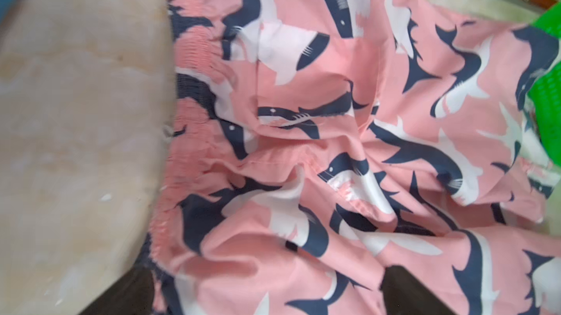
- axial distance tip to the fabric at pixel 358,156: 12.1 cm
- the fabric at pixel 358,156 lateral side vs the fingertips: right
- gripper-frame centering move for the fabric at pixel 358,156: right by 7.7 cm, down by 2.4 cm
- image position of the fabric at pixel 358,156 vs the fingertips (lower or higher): higher
